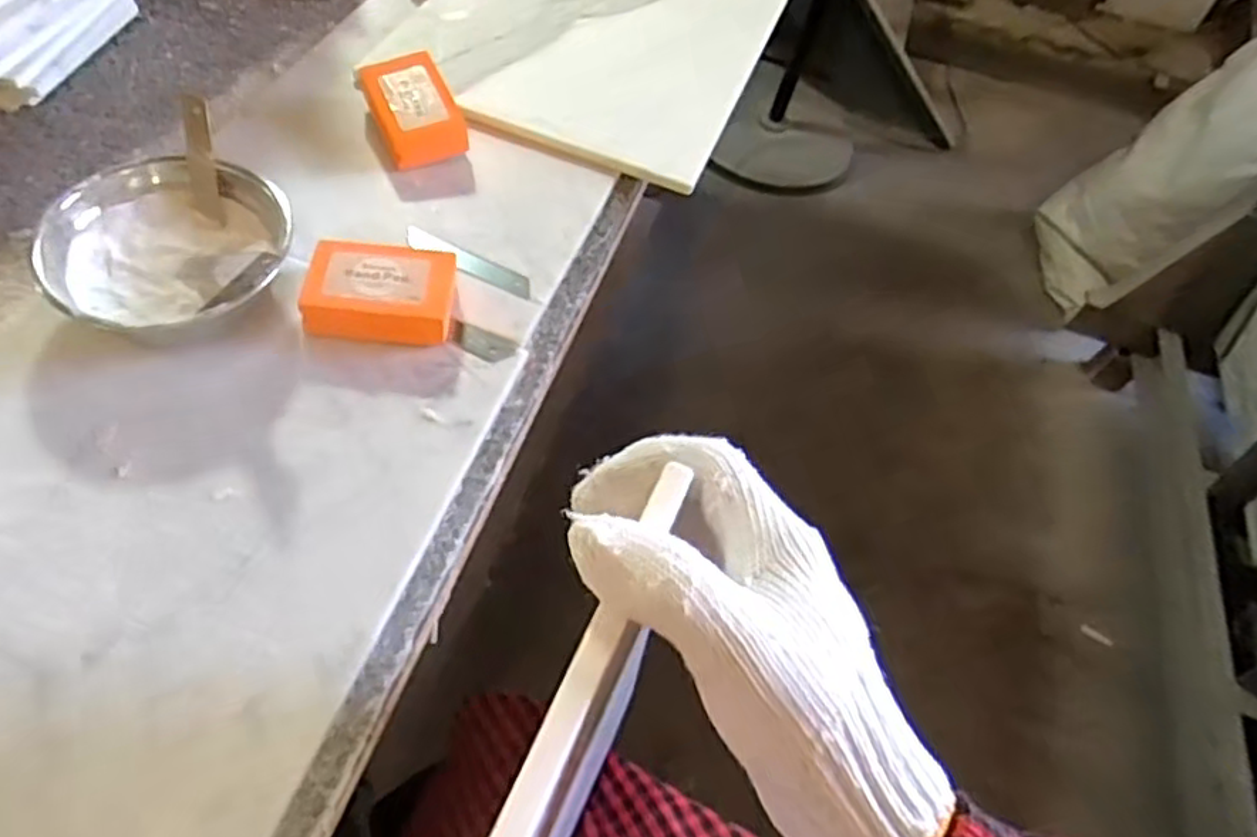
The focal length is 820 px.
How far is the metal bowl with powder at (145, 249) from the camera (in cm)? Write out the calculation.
Edge pixels: (31, 249), (291, 249)
Physical size ≈ 16.5 cm
Size in pixels = 291 - 31 = 260 px
Depth = focal length × physical size / size in pixels = 820 × 16.5 / 260 = 52.0 cm
